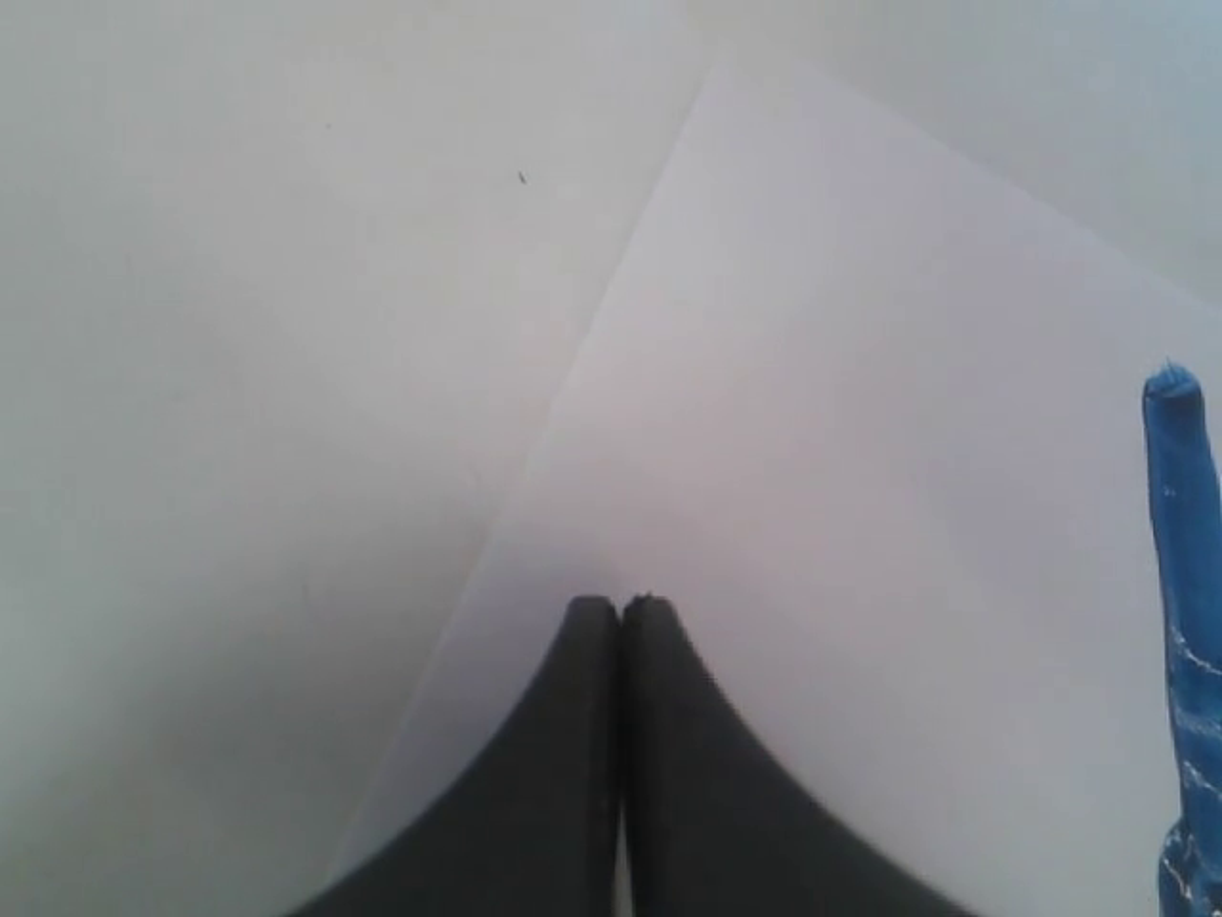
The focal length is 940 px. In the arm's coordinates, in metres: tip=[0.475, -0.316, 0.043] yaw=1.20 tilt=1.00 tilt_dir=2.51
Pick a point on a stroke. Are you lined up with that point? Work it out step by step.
Stroke: pixel (1188, 575)
Where the gripper would land if lowered vertically: (596, 687)
Gap right in the picture ≈ 0.115 m
Gap up in the picture ≈ 0.034 m
Picture right, in the arm's axes = (cos(yaw), sin(yaw)) = (cos(1.20), sin(1.20)) = (0.362, 0.932)
Picture up, in the arm's axes = (-sin(yaw), cos(yaw)) = (-0.932, 0.362)
Move = gap right × picture right + gap up × picture up = 0.115 × (0.362, 0.932) + 0.034 × (-0.932, 0.362) = (0.010, 0.119) m
Goal = tip + move = (0.475, -0.316) + (0.010, 0.119) = (0.485, -0.197) m
Length of the move = √(0.010² + 0.119²) = 0.119 m
Lined up (within 0.02 m)? 0.119 ≥ 0.02, so no
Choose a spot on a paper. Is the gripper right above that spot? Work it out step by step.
Paper: pixel (860, 480)
Where the gripper would land if lowered vertically: (596, 687)
Gap right in the picture ≈ 0.048 m
Gap up in the picture ≈ 0.042 m
Picture right, in the arm's axes = (cos(yaw), sin(yaw)) = (cos(1.20), sin(1.20)) = (0.362, 0.932)
Picture up, in the arm's axes = (-sin(yaw), cos(yaw)) = (-0.932, 0.362)
Move = gap right × picture right + gap up × picture up = 0.048 × (0.362, 0.932) + 0.042 × (-0.932, 0.362) = (-0.022, 0.060) m
Goal = tip + move = (0.475, -0.316) + (-0.022, 0.060) = (0.453, -0.256) m
Length of the move = √((-0.022)² + 0.060²) = 0.064 m
Lined up (within 0.02 m)? 0.064 ≥ 0.02, so no
